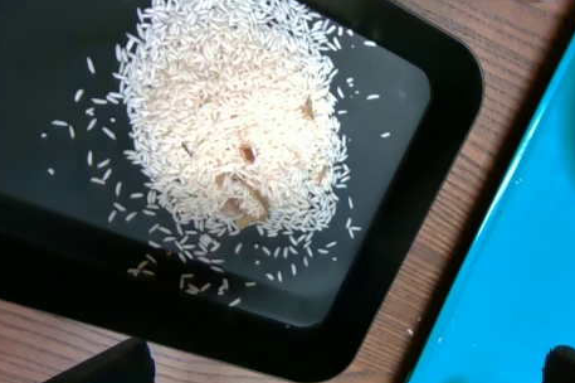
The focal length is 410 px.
Lateral offset direction of the black tray at 42,257 relative to the TCP: left or right? Answer in JSON. -> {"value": "left"}
How far forward of the tool tip is the black tray at 42,257, along the tool axis? Answer in centimetres. Answer in JSON. -> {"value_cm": 10.5}
